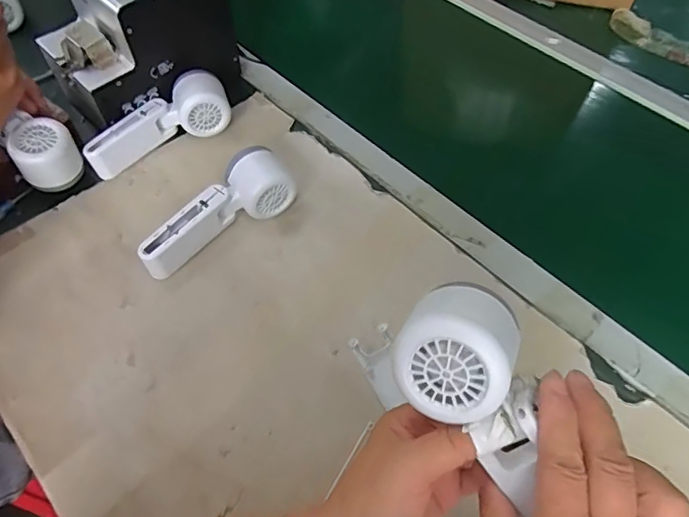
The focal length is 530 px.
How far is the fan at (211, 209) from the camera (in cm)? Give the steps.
Opposite edges: (146, 268), (283, 165)
Actual span ~ 16.8 cm
Span in pixels = sqrt((283 - 146)**2 + (268 - 165)**2) = 171 px
Distance = focal length * actual span / span in pixels = 530 * 16.8 / 171 = 52.1 cm
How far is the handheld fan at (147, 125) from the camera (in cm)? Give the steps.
Opposite edges: (86, 159), (224, 90)
Actual span ~ 17.2 cm
Span in pixels = sqrt((224 - 86)**2 + (159 - 90)**2) = 154 px
Distance = focal length * actual span / span in pixels = 530 * 17.2 / 154 = 59.2 cm
